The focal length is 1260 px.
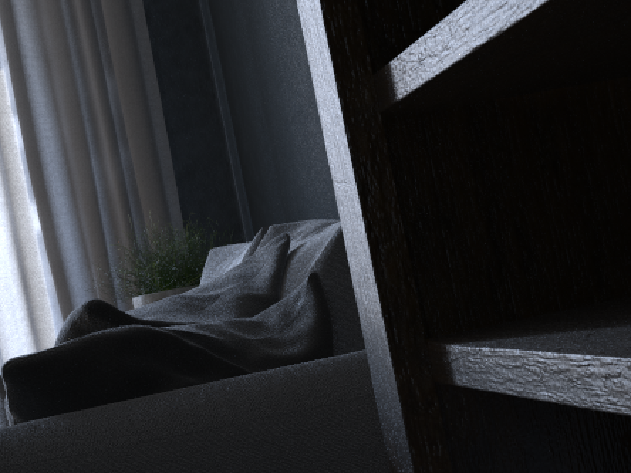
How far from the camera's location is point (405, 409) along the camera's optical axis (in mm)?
1056

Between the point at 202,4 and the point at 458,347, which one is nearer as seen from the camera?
the point at 458,347

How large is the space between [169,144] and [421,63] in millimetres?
3740

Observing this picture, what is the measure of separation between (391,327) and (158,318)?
642mm

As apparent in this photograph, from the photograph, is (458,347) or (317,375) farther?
(317,375)

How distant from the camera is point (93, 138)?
438 cm

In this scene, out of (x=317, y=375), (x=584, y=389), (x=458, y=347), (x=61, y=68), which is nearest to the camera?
(x=584, y=389)

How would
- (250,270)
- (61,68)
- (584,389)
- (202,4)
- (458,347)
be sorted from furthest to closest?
(202,4)
(61,68)
(250,270)
(458,347)
(584,389)

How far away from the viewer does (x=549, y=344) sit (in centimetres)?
85

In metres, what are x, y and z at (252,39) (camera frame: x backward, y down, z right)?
(-3.78, -0.59, -0.19)

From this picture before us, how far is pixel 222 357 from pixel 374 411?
0.30 meters

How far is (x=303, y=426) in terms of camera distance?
120 centimetres

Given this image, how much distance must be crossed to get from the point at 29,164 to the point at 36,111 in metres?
0.19

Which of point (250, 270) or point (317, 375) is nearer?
point (317, 375)

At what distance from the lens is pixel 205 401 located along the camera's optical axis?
4.04ft

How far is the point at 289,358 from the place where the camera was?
1492 mm

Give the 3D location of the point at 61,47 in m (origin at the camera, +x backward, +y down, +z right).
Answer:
(-4.34, -0.66, -0.88)

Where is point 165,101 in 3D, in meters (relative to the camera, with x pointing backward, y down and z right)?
(-4.62, -0.50, -0.55)

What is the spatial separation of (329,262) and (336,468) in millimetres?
433

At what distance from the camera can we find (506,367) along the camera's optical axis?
877 millimetres

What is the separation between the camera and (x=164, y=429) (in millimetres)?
1194

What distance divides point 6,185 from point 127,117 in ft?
1.57

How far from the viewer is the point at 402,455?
3.54 ft
